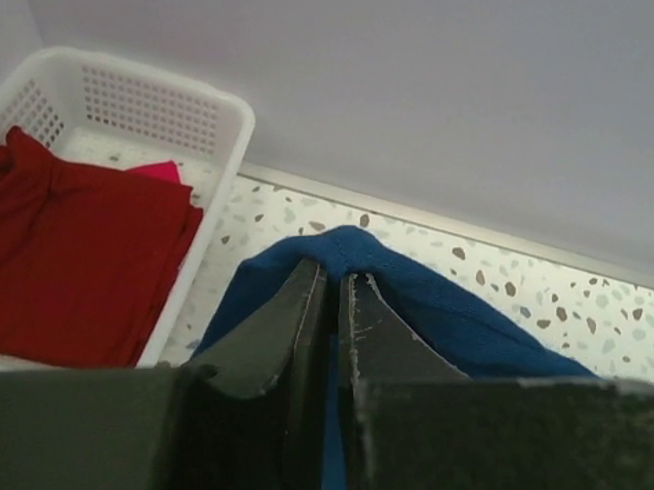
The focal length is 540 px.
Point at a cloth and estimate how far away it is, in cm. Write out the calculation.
Location: (48, 265)
Endpoints: (15, 354), (81, 164)
Span in the image = √((81 - 15)² + (354 - 164)²) = 201 px
Actual span ≈ 21.0 cm
Distance = focal length · actual span / span in the image = 540 · 21.0 / 201 = 56.4 cm
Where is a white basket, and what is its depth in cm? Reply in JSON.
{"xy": [101, 108], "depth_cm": 65.3}
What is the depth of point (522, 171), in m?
0.636
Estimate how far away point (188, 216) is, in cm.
60.7
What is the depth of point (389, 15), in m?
0.499
